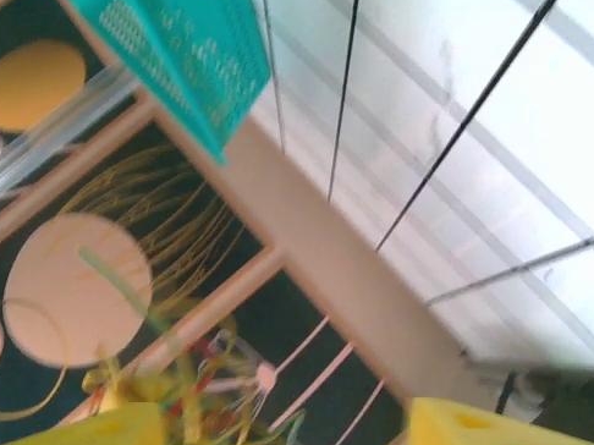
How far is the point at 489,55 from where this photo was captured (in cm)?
24.7

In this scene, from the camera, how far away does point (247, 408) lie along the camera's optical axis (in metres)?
0.726

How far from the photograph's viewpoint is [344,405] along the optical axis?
72.4 cm

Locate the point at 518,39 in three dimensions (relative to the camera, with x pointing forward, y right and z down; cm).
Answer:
(22.5, 10.0, -8.2)

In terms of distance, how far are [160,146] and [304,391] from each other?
1.564 feet

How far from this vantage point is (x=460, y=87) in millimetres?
283

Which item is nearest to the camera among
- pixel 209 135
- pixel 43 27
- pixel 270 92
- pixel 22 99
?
pixel 209 135

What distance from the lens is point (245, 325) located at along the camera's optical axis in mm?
758

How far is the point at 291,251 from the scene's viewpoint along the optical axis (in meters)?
0.783

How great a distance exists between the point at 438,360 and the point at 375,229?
25.5 centimetres

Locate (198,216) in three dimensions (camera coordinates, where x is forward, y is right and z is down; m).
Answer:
(0.804, -0.165, -0.009)

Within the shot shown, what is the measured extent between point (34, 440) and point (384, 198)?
0.469 m

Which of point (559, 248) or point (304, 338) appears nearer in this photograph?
point (559, 248)

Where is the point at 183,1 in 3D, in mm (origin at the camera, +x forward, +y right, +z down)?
(358, -83, -162)

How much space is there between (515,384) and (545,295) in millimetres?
196

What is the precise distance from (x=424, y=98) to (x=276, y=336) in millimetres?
516

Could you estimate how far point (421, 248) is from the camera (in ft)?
1.755

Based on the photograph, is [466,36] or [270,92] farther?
[270,92]

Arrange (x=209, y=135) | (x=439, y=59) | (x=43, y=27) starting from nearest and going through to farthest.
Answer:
(x=439, y=59)
(x=209, y=135)
(x=43, y=27)

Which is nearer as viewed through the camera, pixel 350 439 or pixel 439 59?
pixel 439 59

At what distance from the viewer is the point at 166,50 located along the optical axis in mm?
353

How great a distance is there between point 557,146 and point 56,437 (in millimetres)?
257

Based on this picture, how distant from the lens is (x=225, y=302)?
2.519ft
